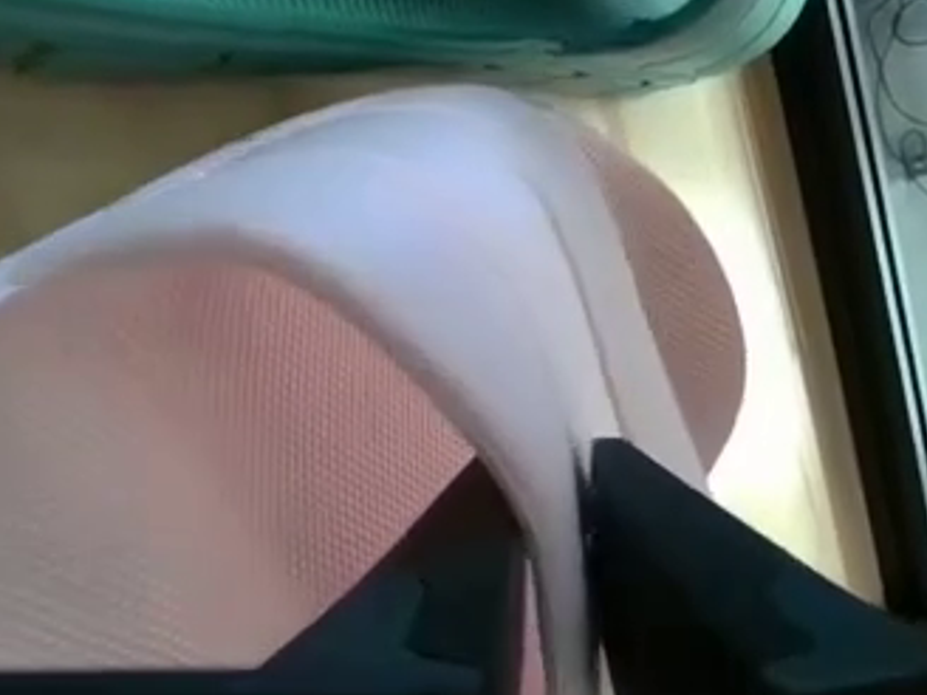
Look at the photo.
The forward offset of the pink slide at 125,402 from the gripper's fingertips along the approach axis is 0.7 cm.
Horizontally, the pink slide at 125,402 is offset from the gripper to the left.
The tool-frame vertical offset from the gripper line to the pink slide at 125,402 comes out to 0.7 cm up.
